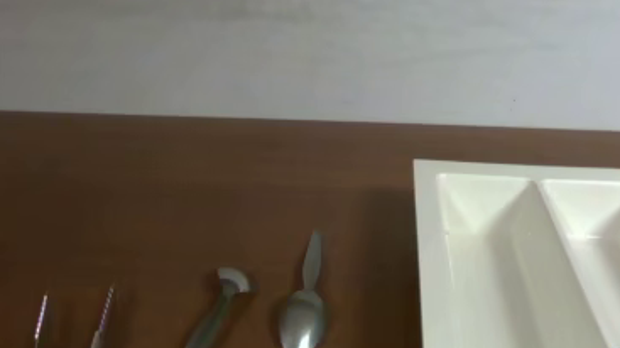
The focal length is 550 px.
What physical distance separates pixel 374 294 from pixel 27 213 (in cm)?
30.2

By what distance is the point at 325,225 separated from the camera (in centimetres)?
44.3

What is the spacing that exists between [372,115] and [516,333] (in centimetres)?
34.0

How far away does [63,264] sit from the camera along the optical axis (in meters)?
0.408

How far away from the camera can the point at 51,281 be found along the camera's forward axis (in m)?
0.391

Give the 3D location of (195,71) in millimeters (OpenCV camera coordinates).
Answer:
(-127, -113, 622)

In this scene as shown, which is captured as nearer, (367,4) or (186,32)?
(367,4)

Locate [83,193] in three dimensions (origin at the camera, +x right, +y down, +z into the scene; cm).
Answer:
(-20.0, 1.8, 49.8)

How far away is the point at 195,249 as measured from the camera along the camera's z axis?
1.380 feet

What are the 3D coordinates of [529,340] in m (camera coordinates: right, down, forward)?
(0.134, 0.101, 0.323)

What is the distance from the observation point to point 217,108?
64.0 cm

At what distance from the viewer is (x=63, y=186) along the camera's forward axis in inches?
20.12

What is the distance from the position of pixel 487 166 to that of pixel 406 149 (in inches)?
5.72

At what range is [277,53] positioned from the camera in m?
0.600

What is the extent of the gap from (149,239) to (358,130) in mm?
266

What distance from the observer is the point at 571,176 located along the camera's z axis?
40.7cm

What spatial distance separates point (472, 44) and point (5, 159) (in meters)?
0.488

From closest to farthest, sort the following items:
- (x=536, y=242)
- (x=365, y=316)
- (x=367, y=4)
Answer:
(x=365, y=316) < (x=536, y=242) < (x=367, y=4)

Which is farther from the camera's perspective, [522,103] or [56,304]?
[522,103]

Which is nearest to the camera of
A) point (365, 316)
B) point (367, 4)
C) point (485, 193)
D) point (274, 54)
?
point (365, 316)

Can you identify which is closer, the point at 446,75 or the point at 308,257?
the point at 308,257

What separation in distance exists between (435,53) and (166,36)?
0.948 feet

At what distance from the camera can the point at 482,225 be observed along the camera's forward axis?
1.367ft
